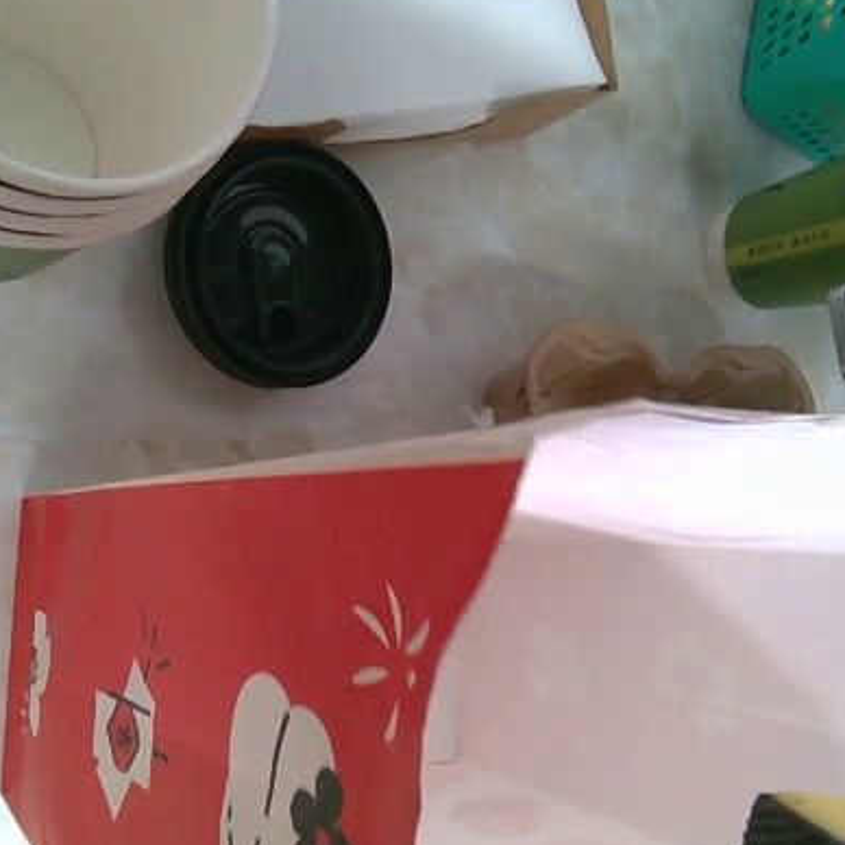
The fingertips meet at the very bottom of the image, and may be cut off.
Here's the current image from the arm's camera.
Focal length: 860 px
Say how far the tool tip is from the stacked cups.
approximately 245 millimeters
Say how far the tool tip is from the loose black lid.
approximately 277 millimeters
